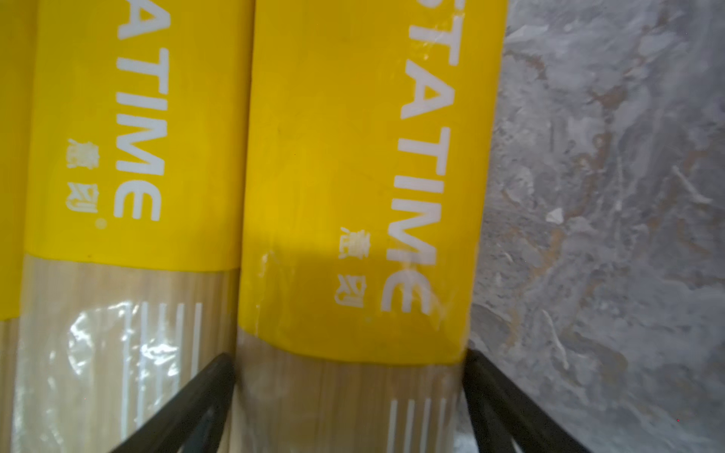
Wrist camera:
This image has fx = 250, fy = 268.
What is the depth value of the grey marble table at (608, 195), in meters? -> Approximately 0.095 meters.
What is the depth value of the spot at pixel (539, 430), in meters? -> Approximately 0.058 meters.
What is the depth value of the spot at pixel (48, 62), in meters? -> Approximately 0.090 meters.
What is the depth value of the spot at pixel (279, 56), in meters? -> Approximately 0.083 meters.
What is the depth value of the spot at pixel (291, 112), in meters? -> Approximately 0.083 meters.
